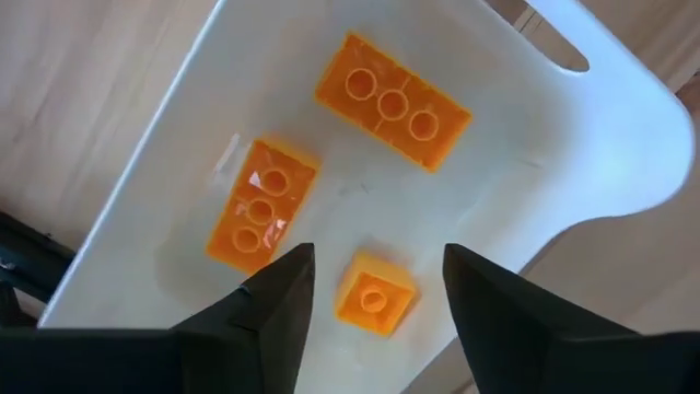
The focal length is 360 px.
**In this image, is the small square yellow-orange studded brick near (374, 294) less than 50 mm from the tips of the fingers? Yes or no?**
No

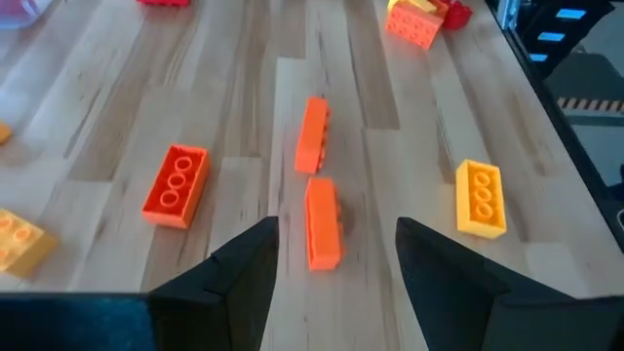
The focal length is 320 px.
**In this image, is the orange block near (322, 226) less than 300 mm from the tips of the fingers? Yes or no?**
Yes

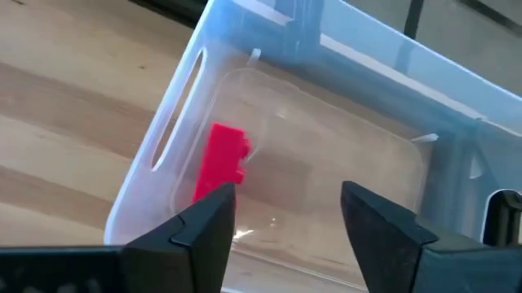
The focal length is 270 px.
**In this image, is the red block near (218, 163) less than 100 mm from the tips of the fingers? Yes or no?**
Yes

